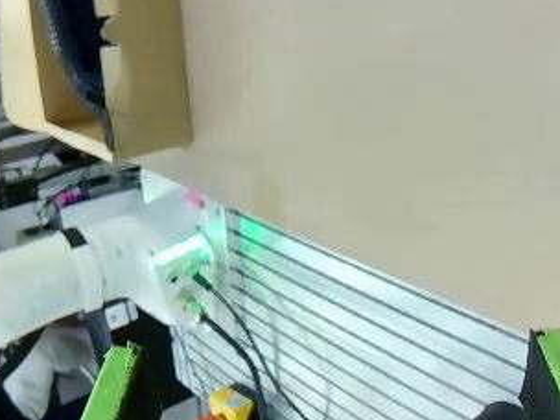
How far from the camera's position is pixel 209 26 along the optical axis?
0.570 metres

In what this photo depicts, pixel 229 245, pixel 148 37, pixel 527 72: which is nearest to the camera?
pixel 527 72

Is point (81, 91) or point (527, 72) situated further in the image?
point (81, 91)

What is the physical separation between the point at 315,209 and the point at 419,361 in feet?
0.865

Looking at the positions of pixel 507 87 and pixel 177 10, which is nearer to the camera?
pixel 507 87

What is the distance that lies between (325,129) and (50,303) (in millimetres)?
506

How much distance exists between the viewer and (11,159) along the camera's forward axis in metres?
2.631

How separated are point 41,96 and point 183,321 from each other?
1.363 feet

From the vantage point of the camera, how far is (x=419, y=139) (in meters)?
0.417

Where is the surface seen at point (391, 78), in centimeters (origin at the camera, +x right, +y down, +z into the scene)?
(7.2, -8.5, 42.1)

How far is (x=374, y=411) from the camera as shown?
775 millimetres

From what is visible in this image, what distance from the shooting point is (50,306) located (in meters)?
0.828

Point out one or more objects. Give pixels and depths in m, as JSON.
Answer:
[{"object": "desk", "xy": [483, 6], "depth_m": 0.350}]

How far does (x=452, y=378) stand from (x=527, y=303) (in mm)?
300

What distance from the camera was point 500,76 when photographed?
354mm

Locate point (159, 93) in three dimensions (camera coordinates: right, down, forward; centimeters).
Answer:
(-11.1, -10.7, 60.4)

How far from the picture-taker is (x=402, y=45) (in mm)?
406

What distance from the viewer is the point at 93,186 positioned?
285.6 centimetres
